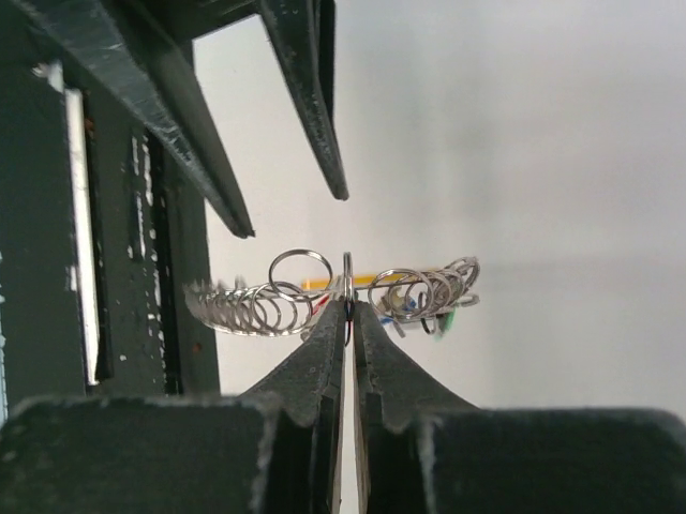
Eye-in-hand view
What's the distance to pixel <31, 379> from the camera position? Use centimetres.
35.4 cm
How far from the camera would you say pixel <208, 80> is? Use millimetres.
374 mm
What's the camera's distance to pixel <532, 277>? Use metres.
0.391 m
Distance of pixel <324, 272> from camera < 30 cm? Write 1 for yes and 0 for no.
0
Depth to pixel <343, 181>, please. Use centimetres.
15.7 cm
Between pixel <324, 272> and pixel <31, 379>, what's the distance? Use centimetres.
23.8 cm
